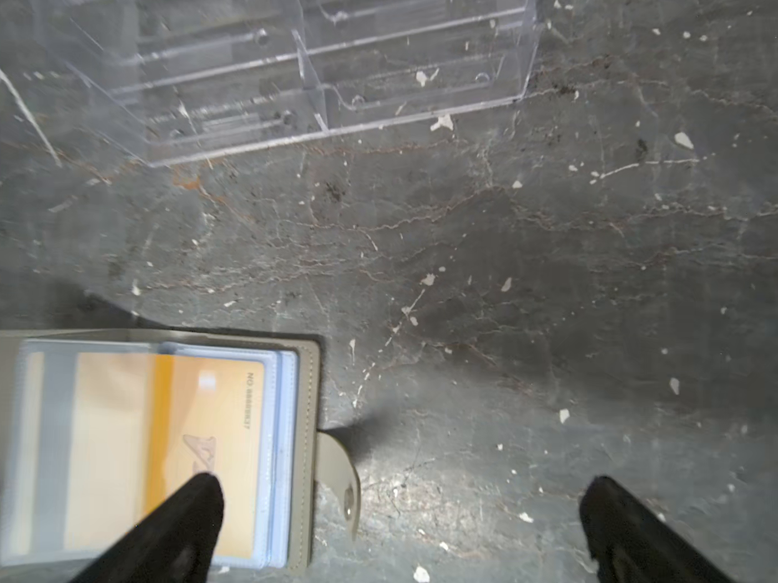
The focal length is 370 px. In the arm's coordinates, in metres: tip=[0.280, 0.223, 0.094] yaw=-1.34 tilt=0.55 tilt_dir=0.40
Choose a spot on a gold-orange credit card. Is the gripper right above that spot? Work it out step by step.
Gold-orange credit card: pixel (208, 425)
Spot straight below the gripper: (428, 407)
Error right in the picture ≈ -0.107 m
Error up in the picture ≈ -0.011 m
Picture right, in the arm's axes = (cos(yaw), sin(yaw)) = (cos(-1.34), sin(-1.34)) = (0.229, -0.973)
Picture up, in the arm's axes = (-sin(yaw), cos(yaw)) = (0.973, 0.229)
Move = error right × picture right + error up × picture up = -0.107 × (0.229, -0.973) + (-0.011) × (0.973, 0.229) = (-0.035, 0.102) m
Goal = tip + move = (0.280, 0.223) + (-0.035, 0.102) = (0.245, 0.325) m
Length of the move = √((-0.035)² + 0.102²) = 0.108 m
Lined up (within 0.02 m)? 0.108 ≥ 0.02, so no
